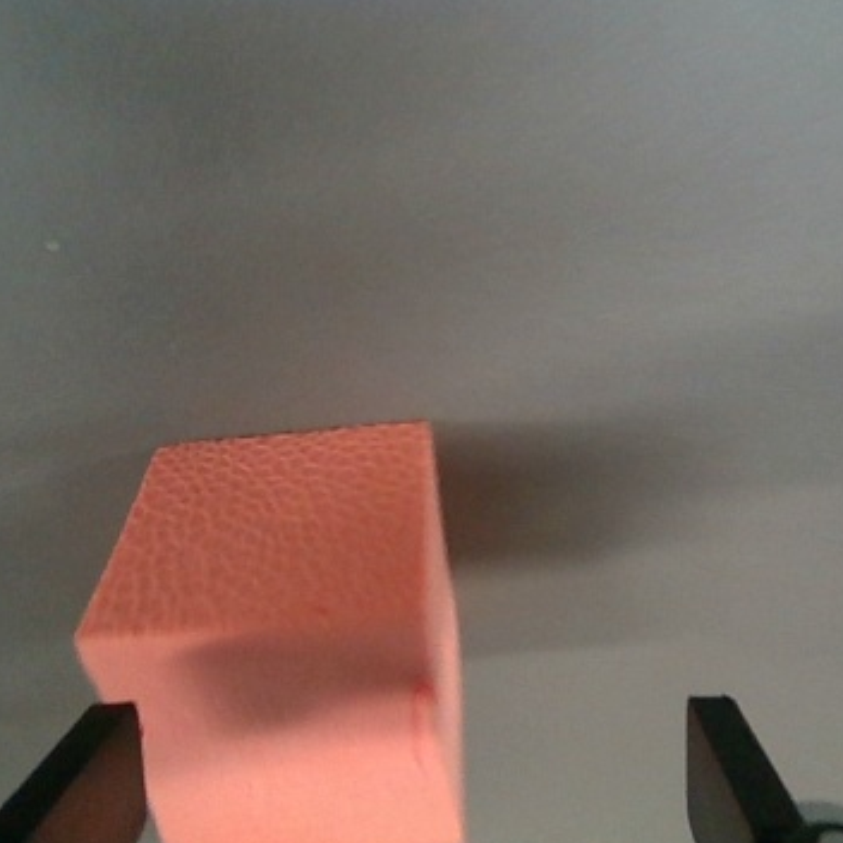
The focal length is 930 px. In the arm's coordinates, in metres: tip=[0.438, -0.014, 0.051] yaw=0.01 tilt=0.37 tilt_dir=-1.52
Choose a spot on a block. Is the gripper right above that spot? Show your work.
Block: pixel (271, 611)
Spot straight below the gripper: (416, 719)
Error right in the image: about -0.022 m
Error up in the image: about 0.027 m
Image right, in the arm's axes = (cos(yaw), sin(yaw)) = (cos(0.01), sin(0.01)) = (1.000, 0.010)
Image up, in the arm's axes = (-sin(yaw), cos(yaw)) = (-0.010, 1.000)
Move = error right * image right + error up * image up = -0.022 * (1.000, 0.010) + 0.027 * (-0.010, 1.000) = (-0.022, 0.027) m
Goal = tip + move = (0.438, -0.014) + (-0.022, 0.027) = (0.416, 0.013) m
Distance to move = sqrt((-0.022)^2 + 0.027^2) = 0.035 m
Lined up (within 0.02 m)? 0.035 >= 0.02, so no
